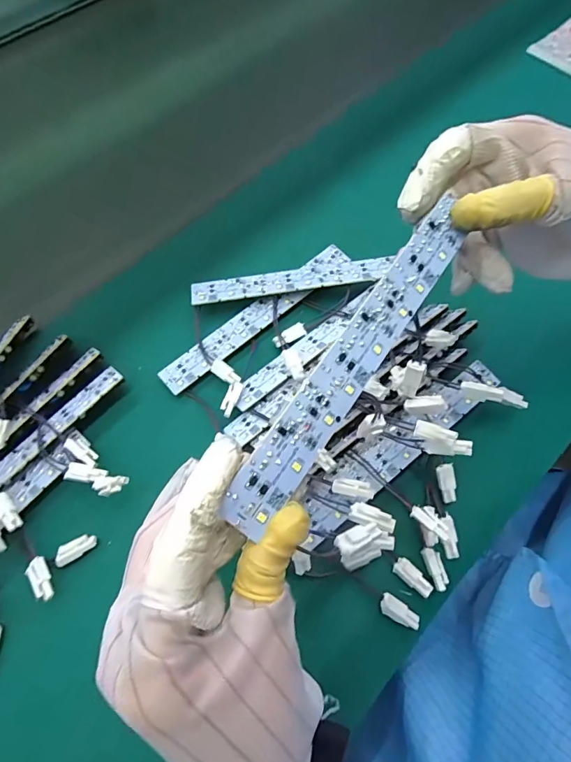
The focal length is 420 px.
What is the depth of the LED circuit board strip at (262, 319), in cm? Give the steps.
Opposite edges: (165, 386), (344, 253)
Real size ≈ 18.6 cm
Size in pixels = √((344 − 165)² + (386 − 253)²) = 223 px
Distance from the camera = focal length × real size ÷ size in pixels = 420 × 18.6 ÷ 223 = 35.0 cm
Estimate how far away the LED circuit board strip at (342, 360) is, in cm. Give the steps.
Opposite edges: (452, 228), (232, 527)
Real size ≈ 16.4 cm
Size in pixels = √((452 − 232)² + (527 − 228)²) = 371 px
Distance from the camera = focal length × real size ÷ size in pixels = 420 × 16.4 ÷ 371 = 18.6 cm
